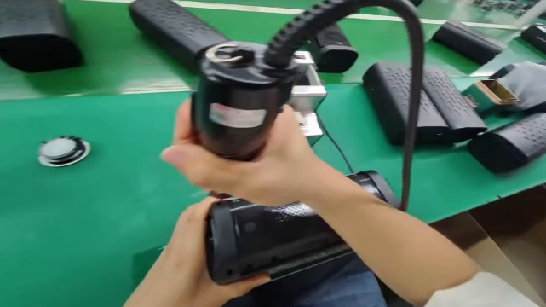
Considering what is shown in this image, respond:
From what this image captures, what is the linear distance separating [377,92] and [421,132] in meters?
0.14

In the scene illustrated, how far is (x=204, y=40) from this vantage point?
46.7cm

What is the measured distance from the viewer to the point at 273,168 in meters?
0.17

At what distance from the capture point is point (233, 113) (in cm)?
11.0

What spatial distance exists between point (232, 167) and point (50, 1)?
24.83 inches

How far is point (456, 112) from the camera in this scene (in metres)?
0.48

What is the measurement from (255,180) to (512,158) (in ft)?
1.93

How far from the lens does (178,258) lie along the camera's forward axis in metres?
0.33

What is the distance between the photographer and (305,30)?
7.7 cm

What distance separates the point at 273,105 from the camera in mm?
119

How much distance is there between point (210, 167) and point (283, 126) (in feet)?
0.17

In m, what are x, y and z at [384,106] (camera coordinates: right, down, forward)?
(0.228, -0.121, 0.515)

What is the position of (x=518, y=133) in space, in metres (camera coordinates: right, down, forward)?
(0.501, -0.044, 0.491)

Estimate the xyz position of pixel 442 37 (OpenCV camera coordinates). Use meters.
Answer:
(0.614, -0.535, 0.791)

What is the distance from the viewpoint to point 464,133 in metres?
0.52

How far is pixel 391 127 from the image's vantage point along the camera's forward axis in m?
0.52
